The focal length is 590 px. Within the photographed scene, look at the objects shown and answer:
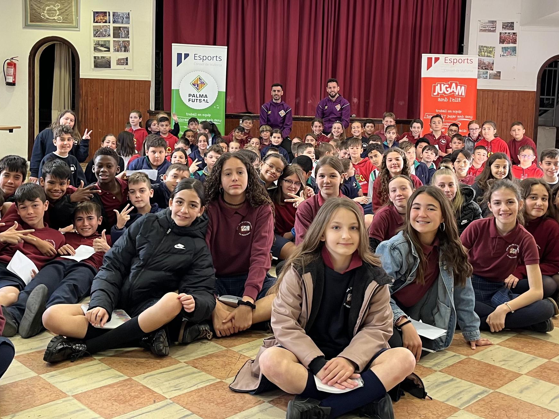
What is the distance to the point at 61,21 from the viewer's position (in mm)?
9843

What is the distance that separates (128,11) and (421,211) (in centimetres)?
851

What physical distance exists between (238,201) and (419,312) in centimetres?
110

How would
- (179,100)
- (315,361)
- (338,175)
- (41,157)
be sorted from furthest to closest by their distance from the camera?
(179,100), (41,157), (338,175), (315,361)

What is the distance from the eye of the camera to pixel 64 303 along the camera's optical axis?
9.75 feet

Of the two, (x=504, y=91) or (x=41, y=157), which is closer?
(x=41, y=157)

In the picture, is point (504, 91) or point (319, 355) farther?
point (504, 91)

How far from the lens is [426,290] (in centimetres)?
275

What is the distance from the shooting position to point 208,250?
294cm

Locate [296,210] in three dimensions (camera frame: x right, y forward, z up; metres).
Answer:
(0.11, 3.96, -0.01)

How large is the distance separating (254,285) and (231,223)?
366mm

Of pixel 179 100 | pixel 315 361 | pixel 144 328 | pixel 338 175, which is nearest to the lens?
pixel 315 361

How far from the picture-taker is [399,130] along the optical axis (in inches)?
413

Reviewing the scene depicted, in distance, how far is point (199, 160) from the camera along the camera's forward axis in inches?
241

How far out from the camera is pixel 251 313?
2962 millimetres

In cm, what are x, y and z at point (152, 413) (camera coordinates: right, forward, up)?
(-45, 210, -72)

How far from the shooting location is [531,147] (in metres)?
6.11

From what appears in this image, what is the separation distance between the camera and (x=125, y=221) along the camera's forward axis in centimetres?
372

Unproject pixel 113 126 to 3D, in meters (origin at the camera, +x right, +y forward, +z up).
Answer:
(-2.84, 10.19, 1.42)

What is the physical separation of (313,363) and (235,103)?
8.75 metres

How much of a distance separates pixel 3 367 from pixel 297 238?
1828 millimetres

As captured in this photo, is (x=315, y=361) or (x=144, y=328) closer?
(x=315, y=361)

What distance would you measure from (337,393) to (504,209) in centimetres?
157
